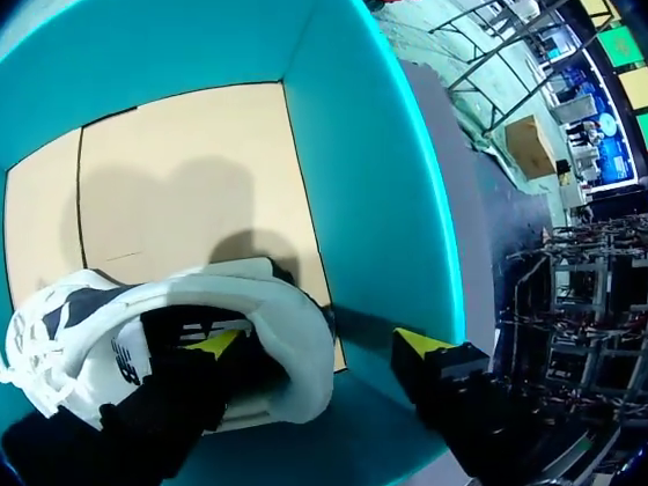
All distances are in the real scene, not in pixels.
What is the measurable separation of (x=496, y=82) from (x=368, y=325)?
357.8 cm

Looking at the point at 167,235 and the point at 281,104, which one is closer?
the point at 167,235

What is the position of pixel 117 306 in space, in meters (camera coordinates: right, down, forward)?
(-0.089, 0.027, 0.075)

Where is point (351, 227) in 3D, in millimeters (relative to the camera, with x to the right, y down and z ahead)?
(17, -10, 151)

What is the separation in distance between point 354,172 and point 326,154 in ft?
0.118

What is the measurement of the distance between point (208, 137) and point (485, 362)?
0.233m

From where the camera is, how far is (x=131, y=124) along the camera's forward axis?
0.151m

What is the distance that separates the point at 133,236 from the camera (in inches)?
6.02

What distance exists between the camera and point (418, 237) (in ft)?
0.321

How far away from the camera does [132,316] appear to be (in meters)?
0.081

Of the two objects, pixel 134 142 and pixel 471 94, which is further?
pixel 471 94

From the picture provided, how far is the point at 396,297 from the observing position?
122 mm

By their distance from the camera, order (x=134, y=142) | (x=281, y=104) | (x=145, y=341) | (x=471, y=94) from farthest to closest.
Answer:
(x=471, y=94) → (x=281, y=104) → (x=134, y=142) → (x=145, y=341)

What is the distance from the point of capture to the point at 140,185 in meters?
0.156

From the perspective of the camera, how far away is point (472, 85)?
1.253 metres

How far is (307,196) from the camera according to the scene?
20.8 cm

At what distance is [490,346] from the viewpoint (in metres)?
0.312

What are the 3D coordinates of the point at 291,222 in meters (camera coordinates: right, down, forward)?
(-0.027, -0.017, 0.201)

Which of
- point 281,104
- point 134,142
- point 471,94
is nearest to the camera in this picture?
point 134,142

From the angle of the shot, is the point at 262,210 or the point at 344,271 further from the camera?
the point at 262,210

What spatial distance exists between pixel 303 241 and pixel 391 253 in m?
0.099

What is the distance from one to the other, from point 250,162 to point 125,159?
0.116 metres

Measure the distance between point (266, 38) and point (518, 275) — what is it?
2.410 m
